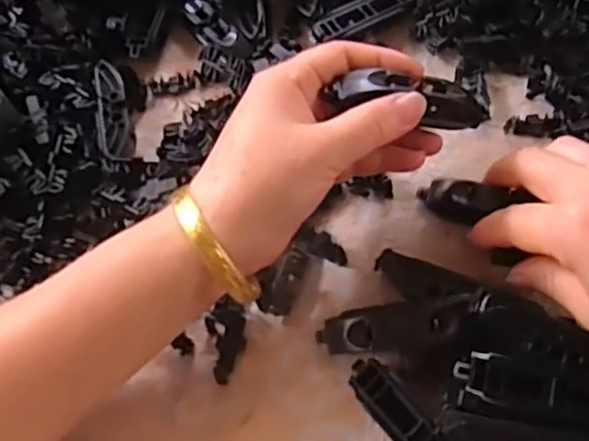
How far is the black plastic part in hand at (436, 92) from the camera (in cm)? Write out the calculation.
Endpoints: (325, 86), (488, 112)
Physical size ≈ 7.8 cm
Apparent size = √((488 − 325)² + (112 − 86)²) = 165 px
Focal length ≈ 630 px
Depth = focal length × physical size / apparent size = 630 × 7.8 / 165 = 29.8 cm
